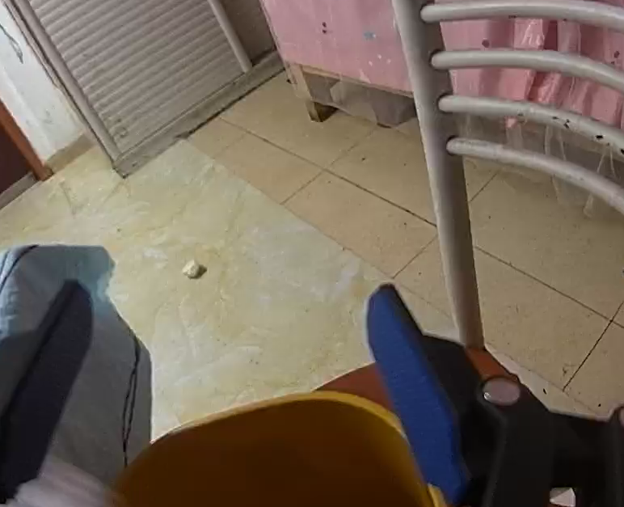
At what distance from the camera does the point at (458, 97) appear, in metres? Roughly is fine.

About 0.35 metres.

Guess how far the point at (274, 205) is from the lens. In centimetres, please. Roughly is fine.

About 155 centimetres.

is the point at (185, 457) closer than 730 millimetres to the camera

Yes.

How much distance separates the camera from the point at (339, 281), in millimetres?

About 1245 millimetres.

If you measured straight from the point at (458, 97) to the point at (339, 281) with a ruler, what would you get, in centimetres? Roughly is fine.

About 92 centimetres.

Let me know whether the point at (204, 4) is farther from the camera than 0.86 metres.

Yes.

